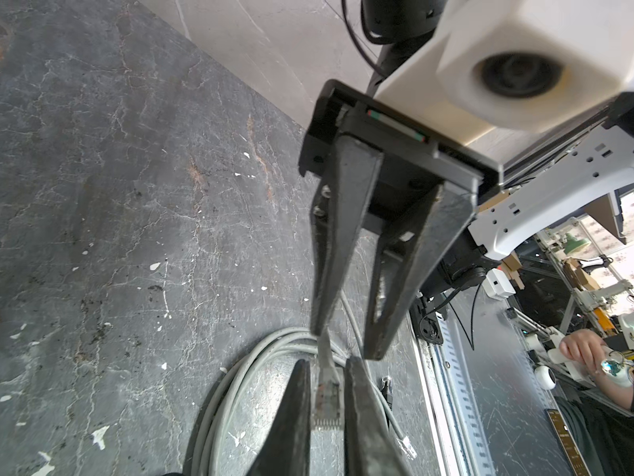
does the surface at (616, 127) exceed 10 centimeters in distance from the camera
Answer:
Yep
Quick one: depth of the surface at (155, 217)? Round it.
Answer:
Approx. 26 centimeters
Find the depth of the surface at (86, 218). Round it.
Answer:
Approx. 23 centimeters
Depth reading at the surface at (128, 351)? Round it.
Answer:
Approx. 20 centimeters
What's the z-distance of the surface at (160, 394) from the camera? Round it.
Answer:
Approx. 20 centimeters
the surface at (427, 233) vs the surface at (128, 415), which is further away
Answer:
The surface at (128, 415)
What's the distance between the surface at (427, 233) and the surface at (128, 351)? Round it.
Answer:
Approx. 22 centimeters
